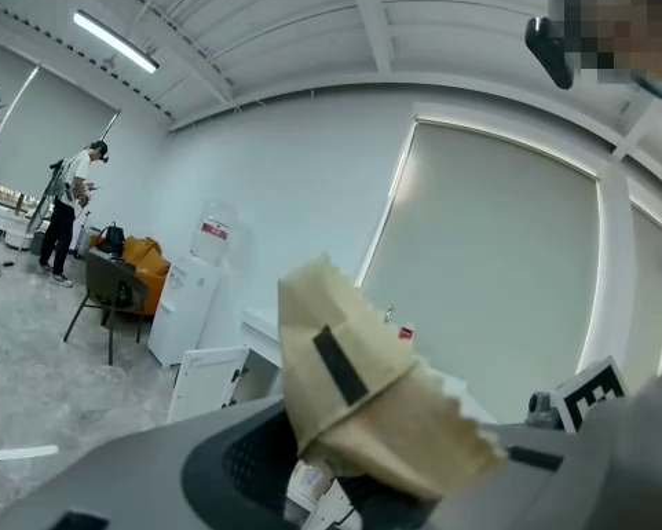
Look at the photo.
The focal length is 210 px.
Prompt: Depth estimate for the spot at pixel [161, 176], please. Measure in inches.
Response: Maybe 98.0 inches.

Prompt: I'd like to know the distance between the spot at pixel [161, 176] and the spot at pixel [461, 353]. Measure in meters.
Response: Approximately 4.044 meters.

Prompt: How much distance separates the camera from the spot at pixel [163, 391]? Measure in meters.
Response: Roughly 0.904 meters.

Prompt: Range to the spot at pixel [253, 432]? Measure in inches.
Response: Approximately 2.4 inches.

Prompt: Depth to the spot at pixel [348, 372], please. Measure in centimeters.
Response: 6.8 centimeters or so.

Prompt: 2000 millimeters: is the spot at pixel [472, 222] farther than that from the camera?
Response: no

